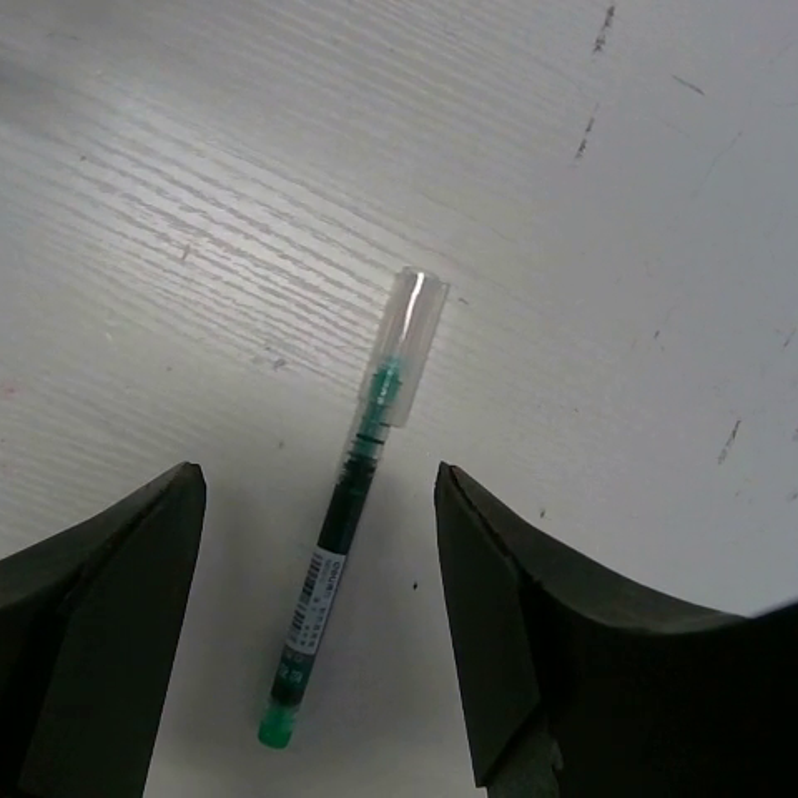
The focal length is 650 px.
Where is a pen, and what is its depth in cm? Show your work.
Position in the image: (418, 298)
Edges: (271, 747), (425, 272)
Span in the image = sqrt((425 - 271)^2 + (747 - 272)^2) = 499 px
Real span ≈ 14.4 cm
Depth = focal length * real span / span in the image = 650 * 14.4 / 499 = 18.8 cm
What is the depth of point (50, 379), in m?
0.180
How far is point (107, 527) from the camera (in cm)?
10.4
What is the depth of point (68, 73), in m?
0.178
